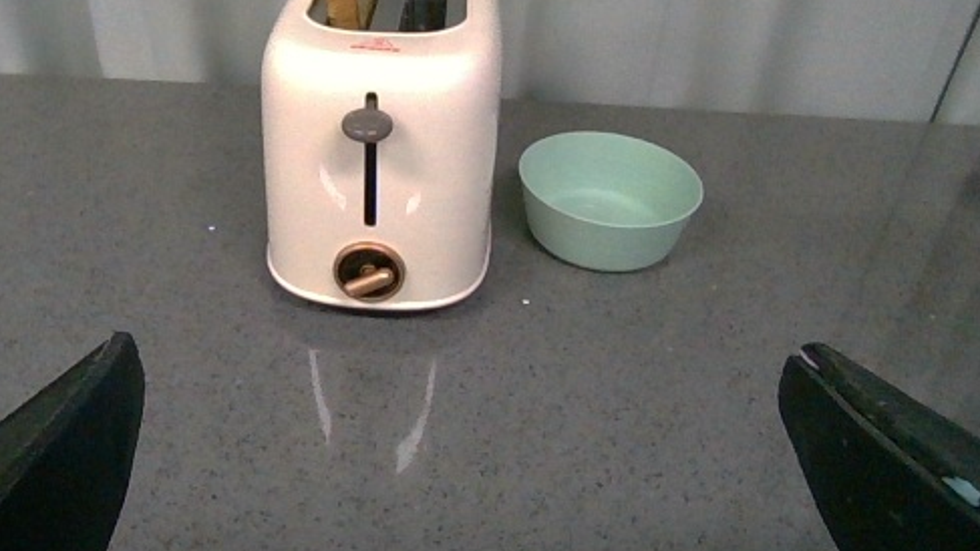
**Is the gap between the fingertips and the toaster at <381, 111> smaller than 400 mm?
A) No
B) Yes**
B

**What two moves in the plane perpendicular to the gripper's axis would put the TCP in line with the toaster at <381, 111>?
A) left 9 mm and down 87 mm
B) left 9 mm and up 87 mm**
A

